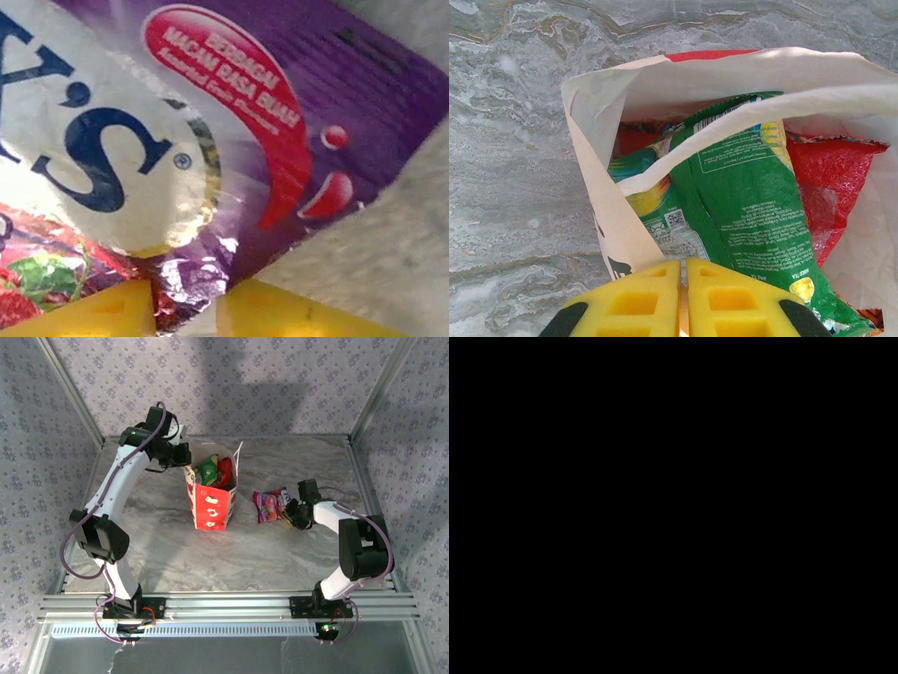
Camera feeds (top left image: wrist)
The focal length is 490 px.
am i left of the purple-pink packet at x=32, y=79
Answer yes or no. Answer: no
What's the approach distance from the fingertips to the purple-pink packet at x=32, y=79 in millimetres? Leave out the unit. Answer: 8
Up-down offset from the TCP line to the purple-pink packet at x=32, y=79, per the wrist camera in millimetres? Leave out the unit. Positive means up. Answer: 43
